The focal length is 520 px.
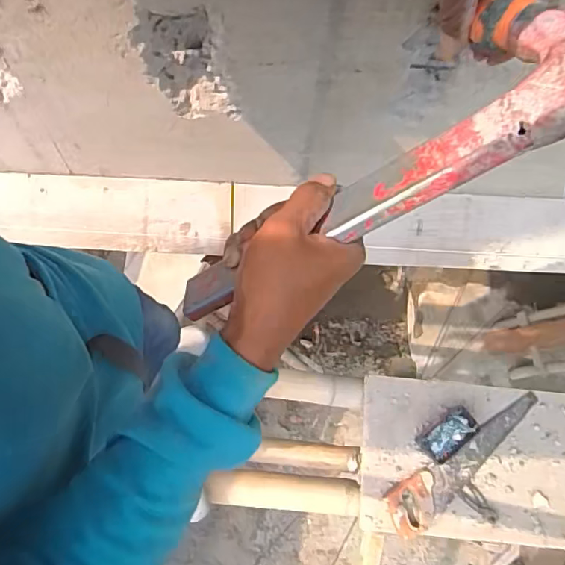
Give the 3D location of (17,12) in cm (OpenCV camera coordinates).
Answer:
(-21.9, -22.3, 41.9)

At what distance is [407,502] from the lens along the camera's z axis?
4.016 feet

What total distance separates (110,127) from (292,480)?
976mm

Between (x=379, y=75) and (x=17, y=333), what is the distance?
383mm

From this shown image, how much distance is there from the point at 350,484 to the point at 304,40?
1073mm

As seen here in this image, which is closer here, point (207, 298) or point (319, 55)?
point (207, 298)

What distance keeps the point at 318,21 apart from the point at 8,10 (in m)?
0.254

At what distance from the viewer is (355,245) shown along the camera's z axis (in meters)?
0.321

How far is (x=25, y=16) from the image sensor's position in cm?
42.2

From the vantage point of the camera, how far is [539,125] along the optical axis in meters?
0.261

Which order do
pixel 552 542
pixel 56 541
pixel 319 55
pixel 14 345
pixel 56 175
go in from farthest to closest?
pixel 552 542
pixel 56 175
pixel 319 55
pixel 14 345
pixel 56 541

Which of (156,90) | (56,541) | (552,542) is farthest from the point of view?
(552,542)

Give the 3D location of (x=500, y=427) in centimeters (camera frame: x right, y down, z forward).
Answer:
(53.0, 35.7, 130.2)

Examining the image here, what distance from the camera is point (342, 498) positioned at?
1.232 metres

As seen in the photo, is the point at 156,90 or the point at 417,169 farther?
the point at 156,90

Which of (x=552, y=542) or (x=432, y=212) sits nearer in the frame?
(x=432, y=212)

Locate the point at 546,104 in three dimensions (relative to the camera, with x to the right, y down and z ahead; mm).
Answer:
(124, -83, 258)

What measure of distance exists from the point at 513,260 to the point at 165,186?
0.469m

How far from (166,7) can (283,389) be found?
1006 millimetres

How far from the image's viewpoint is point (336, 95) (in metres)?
0.513

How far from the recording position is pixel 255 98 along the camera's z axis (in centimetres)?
52.4

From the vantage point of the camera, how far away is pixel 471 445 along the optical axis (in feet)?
4.200

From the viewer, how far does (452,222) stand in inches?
27.52
